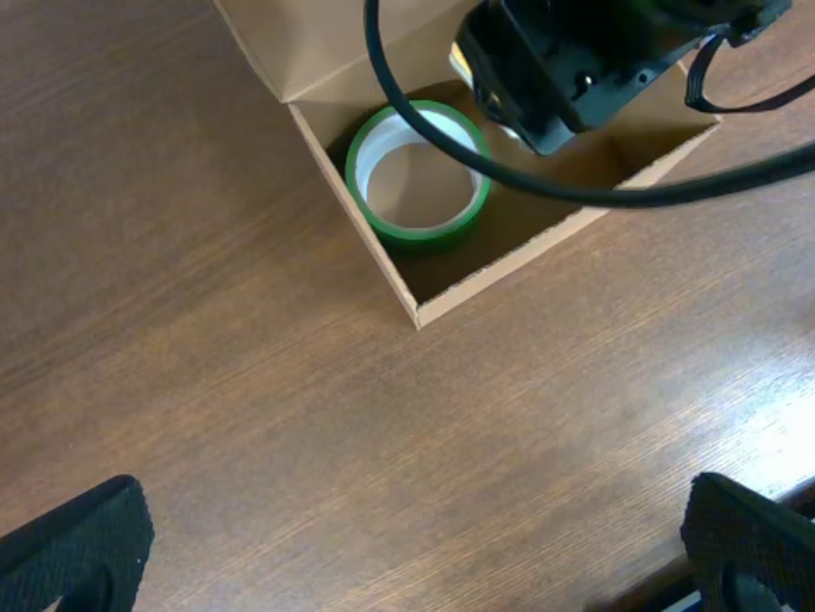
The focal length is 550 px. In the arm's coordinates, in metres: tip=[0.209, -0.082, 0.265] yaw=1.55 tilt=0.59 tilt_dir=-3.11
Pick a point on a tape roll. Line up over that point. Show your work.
Tape roll: at (386, 133)
Spot straight below the gripper: (435, 413)
Error right in the picture: about -0.034 m
Error up in the picture: about 0.180 m
Picture right, in the arm's axes = (cos(yaw), sin(yaw)) = (cos(1.55), sin(1.55)) = (0.021, 1.000)
Picture up, in the arm's axes = (-sin(yaw), cos(yaw)) = (-1.000, 0.021)
Move = error right * picture right + error up * picture up = -0.034 * (0.021, 1.000) + 0.180 * (-1.000, 0.021) = (-0.181, -0.030) m
New position = tip + move = (0.209, -0.082) + (-0.181, -0.030) = (0.028, -0.112) m
Distance to move = sqrt((-0.181)^2 + (-0.030)^2) = 0.183 m
Lined up before moving (within 0.02 m)? 0.183 >= 0.02, so no
